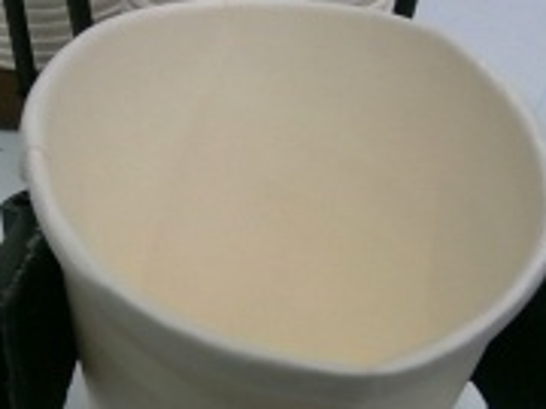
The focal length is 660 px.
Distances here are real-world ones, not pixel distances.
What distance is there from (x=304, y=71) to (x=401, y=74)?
0.050 ft

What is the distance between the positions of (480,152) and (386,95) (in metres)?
0.017

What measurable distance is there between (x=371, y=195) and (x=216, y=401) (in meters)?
0.056

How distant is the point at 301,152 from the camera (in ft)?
0.367

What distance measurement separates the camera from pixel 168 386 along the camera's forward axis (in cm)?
6.3

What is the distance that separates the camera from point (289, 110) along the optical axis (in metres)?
0.109

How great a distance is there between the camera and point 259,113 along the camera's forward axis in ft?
0.360

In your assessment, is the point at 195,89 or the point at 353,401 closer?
the point at 353,401

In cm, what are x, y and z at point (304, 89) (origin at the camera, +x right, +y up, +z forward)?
(0.5, 1.8, 10.8)

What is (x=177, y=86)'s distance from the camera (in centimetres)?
10.4

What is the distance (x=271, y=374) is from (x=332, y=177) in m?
0.059

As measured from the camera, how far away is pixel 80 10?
186 millimetres

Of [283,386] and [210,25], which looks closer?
[283,386]

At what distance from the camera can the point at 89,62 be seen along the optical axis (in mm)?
91

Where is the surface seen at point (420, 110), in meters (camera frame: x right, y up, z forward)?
(0.021, 0.014, 0.101)

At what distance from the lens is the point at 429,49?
0.323ft

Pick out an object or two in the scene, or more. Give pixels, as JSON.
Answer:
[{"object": "paper cup", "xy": [280, 310]}]
